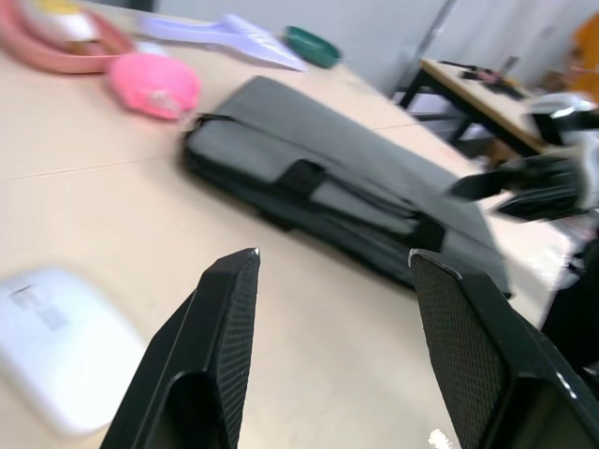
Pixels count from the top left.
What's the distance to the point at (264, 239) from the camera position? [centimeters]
I'd say 34.4 cm.
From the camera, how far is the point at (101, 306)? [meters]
Estimated at 0.237 m.
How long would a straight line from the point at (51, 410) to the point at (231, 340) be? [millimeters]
Around 181 mm, point to point.
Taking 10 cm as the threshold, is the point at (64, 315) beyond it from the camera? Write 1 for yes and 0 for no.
1
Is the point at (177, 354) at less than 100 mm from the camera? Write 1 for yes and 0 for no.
1
